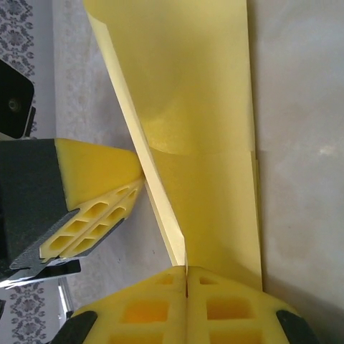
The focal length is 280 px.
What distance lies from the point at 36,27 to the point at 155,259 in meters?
0.631

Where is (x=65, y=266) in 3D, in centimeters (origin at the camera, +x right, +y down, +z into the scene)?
(-6.5, 5.8, 17.4)

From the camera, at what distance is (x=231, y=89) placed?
0.085 meters

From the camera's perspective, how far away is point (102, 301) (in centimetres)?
6.9

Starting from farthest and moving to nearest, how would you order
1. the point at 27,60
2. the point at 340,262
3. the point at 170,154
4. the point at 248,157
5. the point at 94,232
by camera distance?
1. the point at 27,60
2. the point at 94,232
3. the point at 170,154
4. the point at 248,157
5. the point at 340,262

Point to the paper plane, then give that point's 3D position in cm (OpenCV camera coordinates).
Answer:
[198,107], at (0.9, -2.2, 9.9)

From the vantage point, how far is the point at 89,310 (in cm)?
6.4

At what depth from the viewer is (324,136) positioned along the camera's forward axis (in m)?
0.061

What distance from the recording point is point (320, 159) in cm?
6.2

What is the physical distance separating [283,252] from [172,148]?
0.058m

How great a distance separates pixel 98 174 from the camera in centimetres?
12.7

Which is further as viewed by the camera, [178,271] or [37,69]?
[37,69]

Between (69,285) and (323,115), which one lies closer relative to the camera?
(323,115)

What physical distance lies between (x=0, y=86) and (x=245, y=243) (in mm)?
168

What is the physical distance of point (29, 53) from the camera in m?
0.599

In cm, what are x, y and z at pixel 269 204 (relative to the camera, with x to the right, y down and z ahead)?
(2.7, 0.9, 7.6)

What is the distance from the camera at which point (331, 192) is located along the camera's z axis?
0.196ft

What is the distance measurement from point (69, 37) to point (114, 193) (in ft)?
1.069
